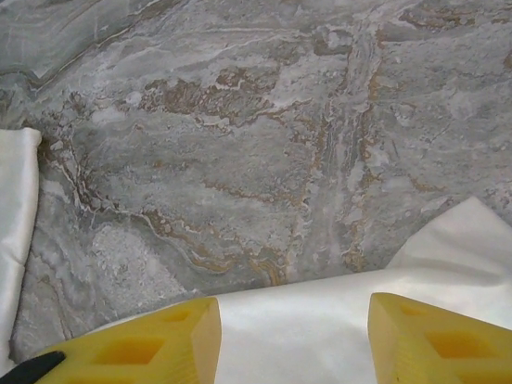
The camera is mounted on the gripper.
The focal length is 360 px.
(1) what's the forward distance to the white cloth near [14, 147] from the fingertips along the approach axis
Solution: The white cloth near [14, 147] is 25.1cm ahead.
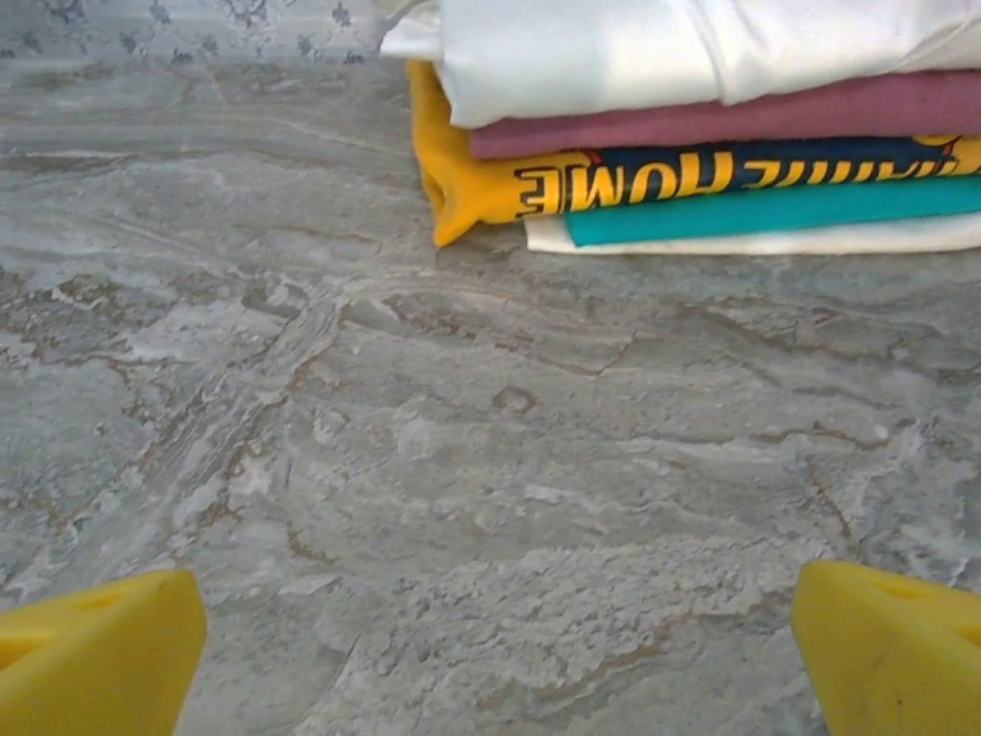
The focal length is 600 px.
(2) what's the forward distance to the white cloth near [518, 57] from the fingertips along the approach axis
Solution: The white cloth near [518, 57] is 14.5cm ahead.
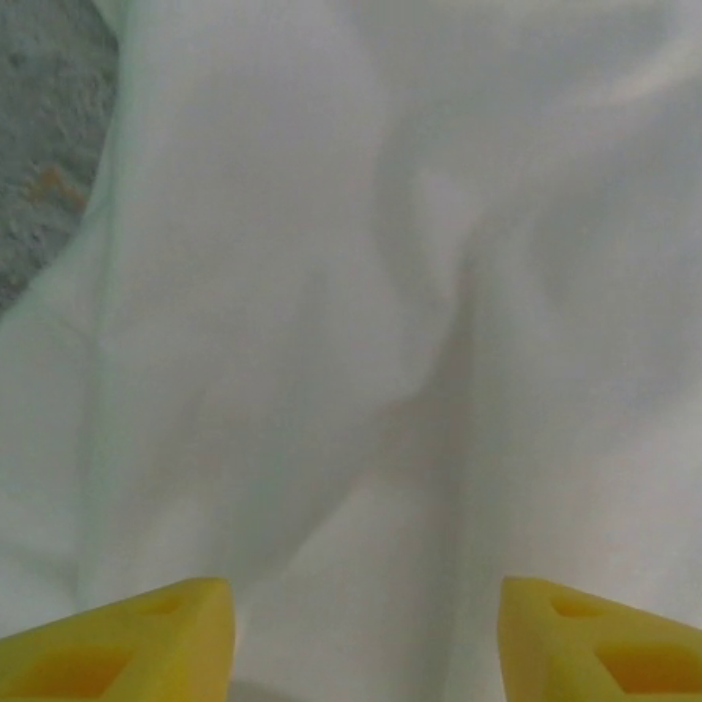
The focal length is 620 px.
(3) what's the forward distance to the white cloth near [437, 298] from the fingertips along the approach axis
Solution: The white cloth near [437, 298] is 6.2cm ahead.
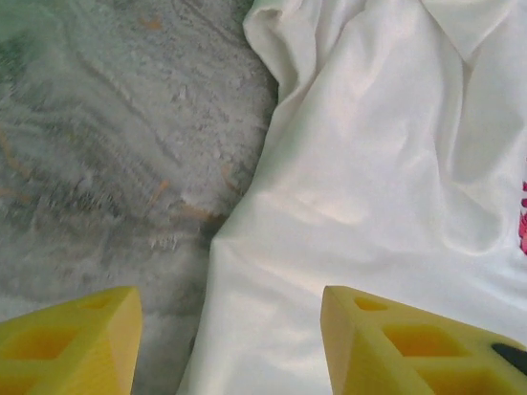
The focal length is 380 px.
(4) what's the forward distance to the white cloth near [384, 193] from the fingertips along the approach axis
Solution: The white cloth near [384, 193] is 10.9cm ahead.
